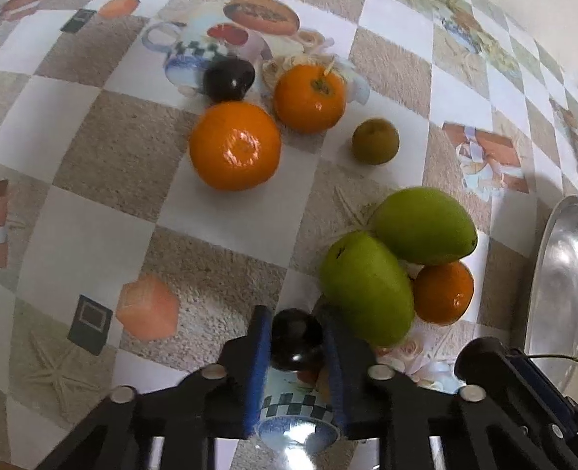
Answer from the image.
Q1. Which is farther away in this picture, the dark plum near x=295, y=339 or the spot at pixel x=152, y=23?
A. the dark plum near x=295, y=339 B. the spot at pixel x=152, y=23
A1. B

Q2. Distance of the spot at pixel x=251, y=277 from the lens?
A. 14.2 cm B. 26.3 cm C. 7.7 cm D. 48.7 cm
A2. A

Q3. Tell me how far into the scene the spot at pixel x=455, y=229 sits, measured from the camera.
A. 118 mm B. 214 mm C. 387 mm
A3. A

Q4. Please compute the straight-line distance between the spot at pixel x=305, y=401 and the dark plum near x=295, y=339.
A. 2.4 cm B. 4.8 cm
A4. B

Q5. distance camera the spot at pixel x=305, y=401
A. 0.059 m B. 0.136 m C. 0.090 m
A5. B

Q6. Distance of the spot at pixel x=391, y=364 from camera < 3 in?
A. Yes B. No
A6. B

